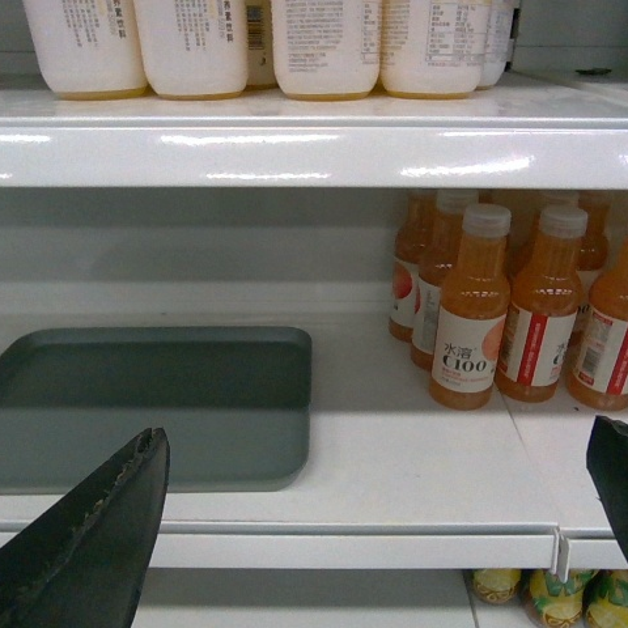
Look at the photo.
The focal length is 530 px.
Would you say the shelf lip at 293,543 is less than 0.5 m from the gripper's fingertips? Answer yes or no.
yes
